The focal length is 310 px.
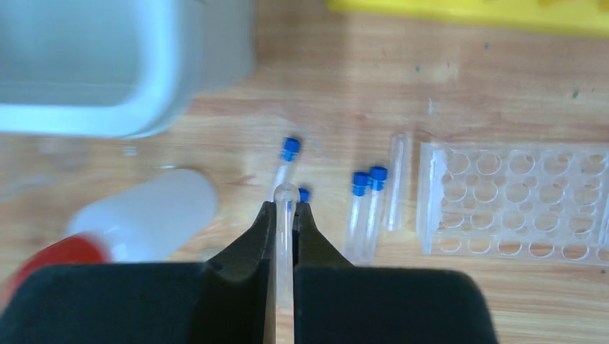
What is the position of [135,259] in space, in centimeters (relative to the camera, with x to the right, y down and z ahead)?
(-10.0, 5.4, 18.5)

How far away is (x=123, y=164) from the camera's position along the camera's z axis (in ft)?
0.96

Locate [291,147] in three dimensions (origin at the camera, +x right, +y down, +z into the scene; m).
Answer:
(-0.008, -0.018, 0.243)

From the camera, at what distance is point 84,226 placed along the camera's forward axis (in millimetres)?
178

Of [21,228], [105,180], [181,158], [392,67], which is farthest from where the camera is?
[21,228]

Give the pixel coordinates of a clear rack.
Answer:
[513,208]

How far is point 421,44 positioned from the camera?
216mm

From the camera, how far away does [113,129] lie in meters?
0.12

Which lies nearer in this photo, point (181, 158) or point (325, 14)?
point (325, 14)

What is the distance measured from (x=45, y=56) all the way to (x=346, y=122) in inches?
10.88

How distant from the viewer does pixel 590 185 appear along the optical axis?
0.21m

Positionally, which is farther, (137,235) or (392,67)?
(392,67)

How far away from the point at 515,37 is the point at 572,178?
10.7 centimetres

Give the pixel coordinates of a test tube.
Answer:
(285, 192)

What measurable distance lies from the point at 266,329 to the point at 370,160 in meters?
0.19

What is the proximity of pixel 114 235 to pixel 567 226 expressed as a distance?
30.8 cm

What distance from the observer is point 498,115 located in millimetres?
217

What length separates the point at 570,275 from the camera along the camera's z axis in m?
0.23

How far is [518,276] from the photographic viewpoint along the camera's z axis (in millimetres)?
241
